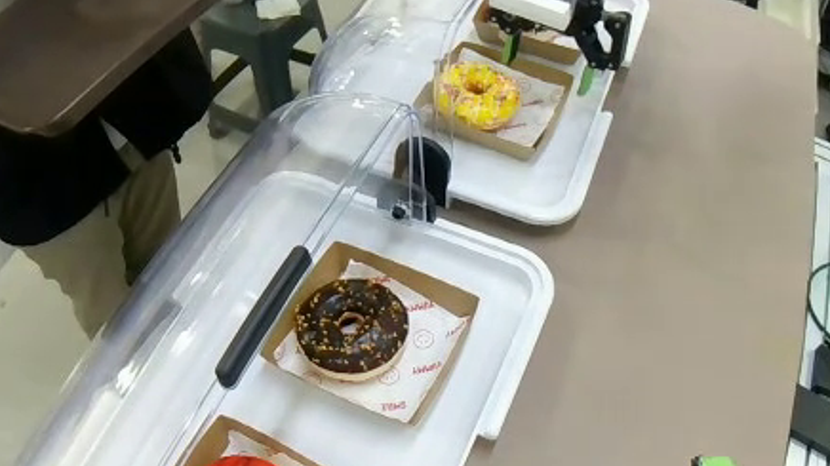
Is the chocolate donut seen at (353, 326) more than 0.065 m in width? Yes or no?
Yes
How far from the camera would you say the cardboard tray seen at (450, 297) is?
About 0.594 m
I want to know how far the chocolate donut seen at (353, 326) is from the camera.
About 0.565 m
How long would a straight line from the cardboard tray seen at (450, 297) to the chocolate donut seen at (353, 326) be?
About 0.089 m
